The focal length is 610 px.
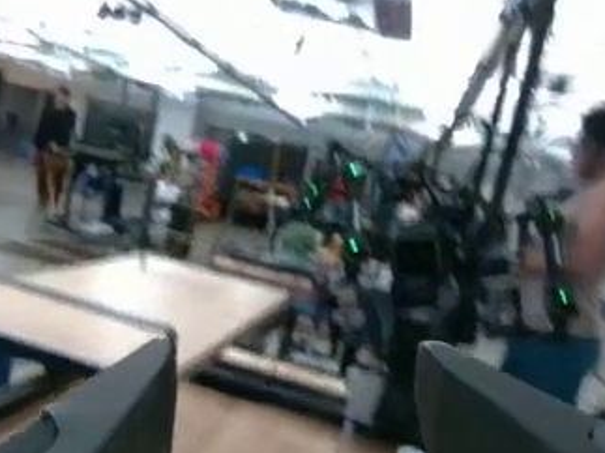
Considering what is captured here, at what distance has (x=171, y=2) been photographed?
446.9 cm

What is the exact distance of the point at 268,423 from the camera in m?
0.691

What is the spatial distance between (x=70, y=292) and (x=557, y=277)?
0.479 metres

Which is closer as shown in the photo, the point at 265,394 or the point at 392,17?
the point at 265,394

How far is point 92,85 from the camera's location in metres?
4.562

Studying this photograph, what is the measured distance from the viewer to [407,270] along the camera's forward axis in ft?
2.015

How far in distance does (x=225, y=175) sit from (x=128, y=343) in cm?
408.9

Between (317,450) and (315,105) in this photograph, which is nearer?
(317,450)

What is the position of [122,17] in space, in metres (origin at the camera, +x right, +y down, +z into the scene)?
(-1.350, -1.556, 4.533)

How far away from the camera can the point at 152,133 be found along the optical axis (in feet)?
14.846

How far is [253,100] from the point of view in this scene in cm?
445.4

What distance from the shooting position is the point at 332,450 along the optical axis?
0.662 m

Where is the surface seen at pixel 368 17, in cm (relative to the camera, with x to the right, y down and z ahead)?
(43.7, -142.4, 430.3)

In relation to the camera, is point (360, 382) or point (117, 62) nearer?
point (360, 382)

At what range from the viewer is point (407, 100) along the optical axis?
432.1cm

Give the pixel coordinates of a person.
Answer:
(596, 242)

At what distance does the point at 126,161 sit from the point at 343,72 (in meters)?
1.726

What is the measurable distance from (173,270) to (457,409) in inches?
24.82
